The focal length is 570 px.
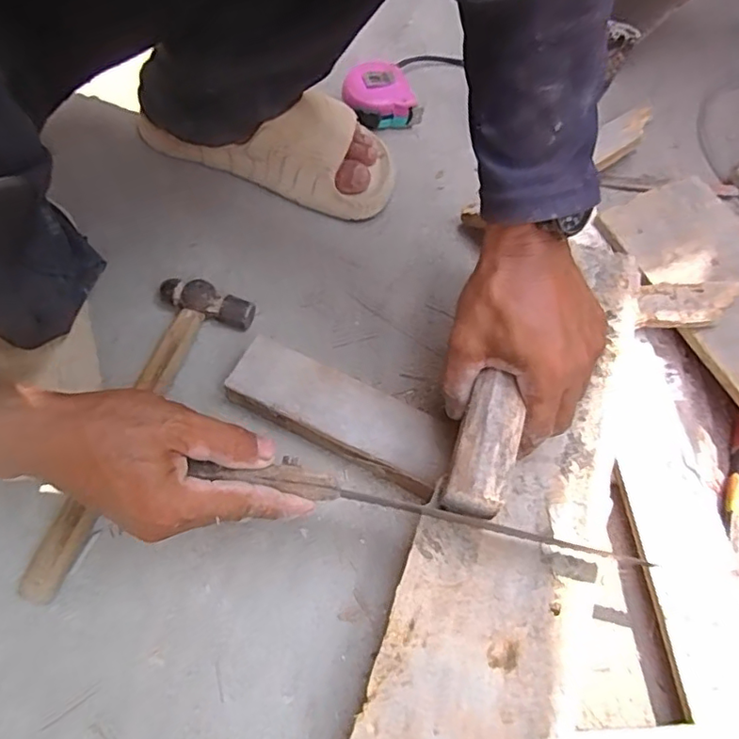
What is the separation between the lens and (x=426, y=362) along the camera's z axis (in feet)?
1.75

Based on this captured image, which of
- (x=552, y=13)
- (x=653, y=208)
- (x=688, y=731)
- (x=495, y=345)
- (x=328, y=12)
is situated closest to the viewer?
(x=552, y=13)

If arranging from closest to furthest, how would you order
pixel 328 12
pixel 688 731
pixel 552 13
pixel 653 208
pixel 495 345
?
pixel 552 13 → pixel 495 345 → pixel 688 731 → pixel 328 12 → pixel 653 208

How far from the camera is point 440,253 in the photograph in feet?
1.96

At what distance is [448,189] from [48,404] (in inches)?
18.78

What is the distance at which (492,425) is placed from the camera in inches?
14.27

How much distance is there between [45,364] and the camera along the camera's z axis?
439 mm

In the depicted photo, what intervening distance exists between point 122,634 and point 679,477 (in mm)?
449

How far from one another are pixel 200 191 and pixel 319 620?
0.45 m

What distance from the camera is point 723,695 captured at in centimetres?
40.8

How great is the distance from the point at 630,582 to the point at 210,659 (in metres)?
0.33

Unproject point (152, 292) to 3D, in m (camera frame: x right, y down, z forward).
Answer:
(-0.213, -0.076, 0.546)

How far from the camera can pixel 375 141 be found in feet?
2.06

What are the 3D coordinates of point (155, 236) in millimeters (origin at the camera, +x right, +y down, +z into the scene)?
(-220, -136, 574)

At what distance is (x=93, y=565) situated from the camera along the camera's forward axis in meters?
0.42

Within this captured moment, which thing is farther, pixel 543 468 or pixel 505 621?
pixel 543 468

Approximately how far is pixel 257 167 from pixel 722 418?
0.51 metres

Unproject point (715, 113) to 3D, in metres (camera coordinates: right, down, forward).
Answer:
(0.432, -0.321, 0.733)

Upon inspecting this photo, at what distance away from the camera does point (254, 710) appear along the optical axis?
39.8 centimetres

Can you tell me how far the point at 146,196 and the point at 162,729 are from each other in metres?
0.49

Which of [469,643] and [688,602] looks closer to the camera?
[469,643]

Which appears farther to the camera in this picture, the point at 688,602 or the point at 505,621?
the point at 688,602

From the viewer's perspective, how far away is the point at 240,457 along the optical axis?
339 mm
